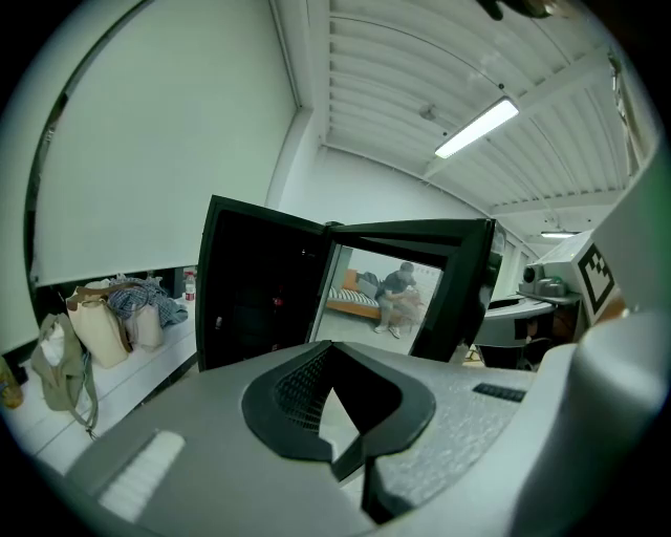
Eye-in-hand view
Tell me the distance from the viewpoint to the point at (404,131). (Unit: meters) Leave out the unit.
1.759
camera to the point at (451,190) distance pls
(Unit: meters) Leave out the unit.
2.492
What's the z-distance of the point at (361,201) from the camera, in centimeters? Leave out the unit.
262.8
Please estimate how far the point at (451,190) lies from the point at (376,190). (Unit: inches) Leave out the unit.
59.9
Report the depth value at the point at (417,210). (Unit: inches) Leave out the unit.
104.8
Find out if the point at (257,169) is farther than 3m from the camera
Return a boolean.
false
